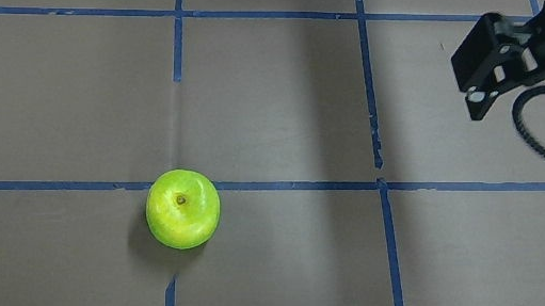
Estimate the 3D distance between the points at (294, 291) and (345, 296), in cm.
5.4
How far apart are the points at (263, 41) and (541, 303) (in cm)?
44.0
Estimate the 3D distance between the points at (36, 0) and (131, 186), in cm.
29.4
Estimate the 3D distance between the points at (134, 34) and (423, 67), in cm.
37.1
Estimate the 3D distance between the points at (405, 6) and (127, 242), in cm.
47.6
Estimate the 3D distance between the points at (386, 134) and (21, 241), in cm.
43.9
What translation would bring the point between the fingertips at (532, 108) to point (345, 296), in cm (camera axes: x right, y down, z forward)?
-10.7, 21.3, 23.8
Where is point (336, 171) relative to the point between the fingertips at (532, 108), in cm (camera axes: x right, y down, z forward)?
-10.6, 8.7, 30.9
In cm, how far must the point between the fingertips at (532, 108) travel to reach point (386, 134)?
34.3
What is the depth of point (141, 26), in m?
0.956
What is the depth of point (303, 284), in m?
0.802
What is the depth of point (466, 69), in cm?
51.0
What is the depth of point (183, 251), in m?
0.810
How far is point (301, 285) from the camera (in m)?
0.801
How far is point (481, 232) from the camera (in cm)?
83.9
